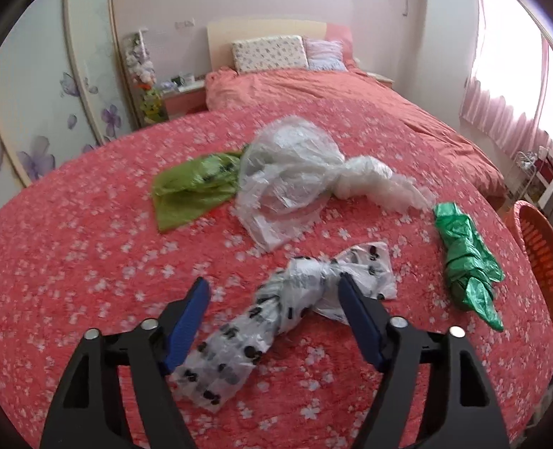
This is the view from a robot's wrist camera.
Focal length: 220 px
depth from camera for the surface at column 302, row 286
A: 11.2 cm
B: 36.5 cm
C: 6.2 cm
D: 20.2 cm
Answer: A
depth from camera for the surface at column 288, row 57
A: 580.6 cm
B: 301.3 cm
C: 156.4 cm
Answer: C
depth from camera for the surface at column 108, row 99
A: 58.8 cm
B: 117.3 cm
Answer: B
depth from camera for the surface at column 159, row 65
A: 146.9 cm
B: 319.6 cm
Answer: A
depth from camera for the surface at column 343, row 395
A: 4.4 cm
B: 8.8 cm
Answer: B
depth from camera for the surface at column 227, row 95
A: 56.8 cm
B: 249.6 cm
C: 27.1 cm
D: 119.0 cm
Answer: D
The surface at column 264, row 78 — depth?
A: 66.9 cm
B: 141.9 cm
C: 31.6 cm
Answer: B
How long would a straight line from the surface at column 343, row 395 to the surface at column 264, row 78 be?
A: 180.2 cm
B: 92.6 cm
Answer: A
